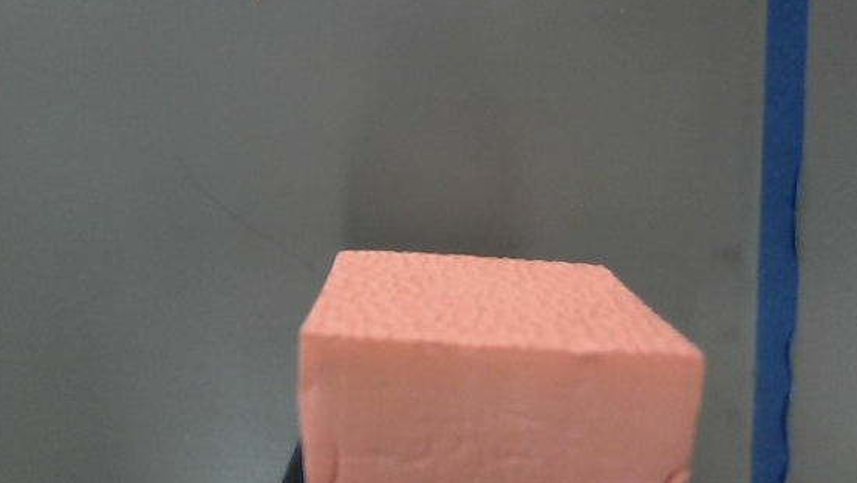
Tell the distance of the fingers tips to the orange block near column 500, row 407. 0.05 metres
